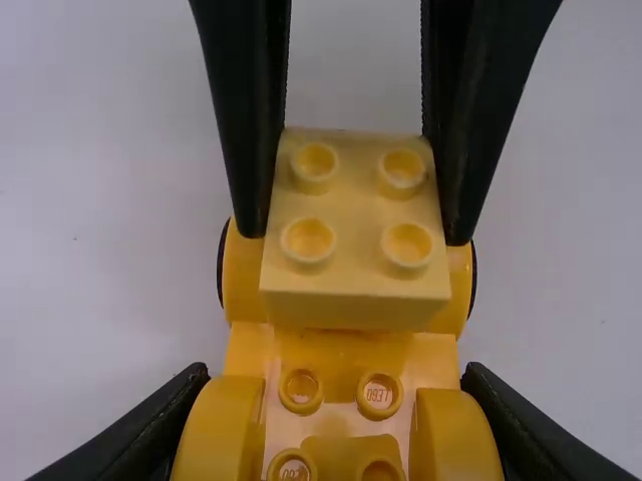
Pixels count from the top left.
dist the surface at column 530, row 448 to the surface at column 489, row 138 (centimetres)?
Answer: 4.9
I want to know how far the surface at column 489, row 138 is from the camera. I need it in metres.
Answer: 0.062
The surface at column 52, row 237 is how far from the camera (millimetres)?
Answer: 123
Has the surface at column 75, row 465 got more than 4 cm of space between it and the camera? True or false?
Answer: True.
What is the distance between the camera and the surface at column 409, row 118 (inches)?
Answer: 6.0
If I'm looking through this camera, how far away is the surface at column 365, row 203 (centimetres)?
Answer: 7.4
